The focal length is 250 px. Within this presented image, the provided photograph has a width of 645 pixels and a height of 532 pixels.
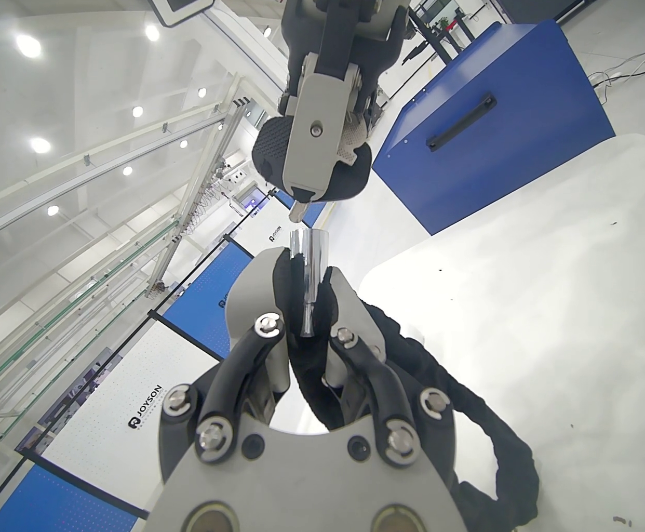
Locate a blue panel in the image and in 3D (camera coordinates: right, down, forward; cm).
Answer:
(196, 315), at (-149.8, 58.3, 284.5)

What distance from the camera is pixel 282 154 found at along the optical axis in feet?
0.39

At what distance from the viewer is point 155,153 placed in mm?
4628

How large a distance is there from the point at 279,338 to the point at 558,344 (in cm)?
33.7

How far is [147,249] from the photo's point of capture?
5.46 meters

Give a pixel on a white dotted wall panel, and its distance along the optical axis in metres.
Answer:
(92, 435), 1.880 metres

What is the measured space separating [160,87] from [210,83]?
1193 millimetres

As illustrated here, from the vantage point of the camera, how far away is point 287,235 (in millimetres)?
4393

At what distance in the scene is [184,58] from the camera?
3.87 m

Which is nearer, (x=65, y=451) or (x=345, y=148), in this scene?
(x=345, y=148)

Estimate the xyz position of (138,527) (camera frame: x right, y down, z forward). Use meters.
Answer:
(-1.594, 2.282, 1.787)

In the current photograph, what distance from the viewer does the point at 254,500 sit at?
0.161 feet

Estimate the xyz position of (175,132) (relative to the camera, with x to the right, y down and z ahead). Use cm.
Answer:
(-278.8, -253.6, 450.0)

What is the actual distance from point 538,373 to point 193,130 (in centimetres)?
599.3

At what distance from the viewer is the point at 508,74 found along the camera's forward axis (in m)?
0.44

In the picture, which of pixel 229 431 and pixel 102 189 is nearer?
pixel 229 431

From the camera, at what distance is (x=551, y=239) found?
0.37m

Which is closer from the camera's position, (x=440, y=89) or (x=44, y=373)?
(x=440, y=89)

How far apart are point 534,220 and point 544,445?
0.35 m
